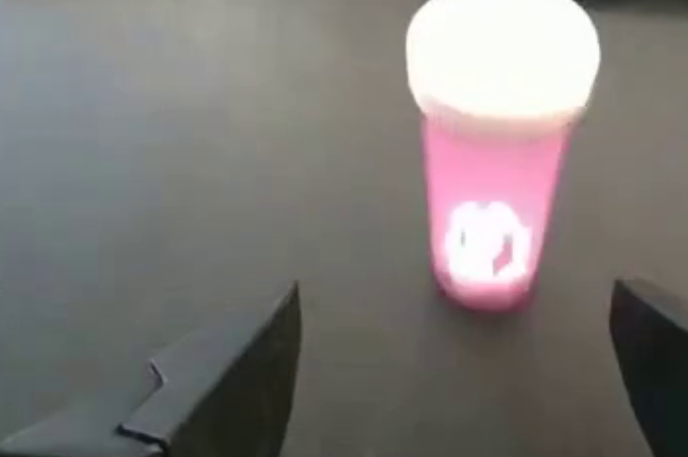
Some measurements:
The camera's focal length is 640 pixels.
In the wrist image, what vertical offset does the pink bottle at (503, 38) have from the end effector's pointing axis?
Up by 1.8 inches.

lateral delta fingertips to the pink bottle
Right by 0.1 inches.

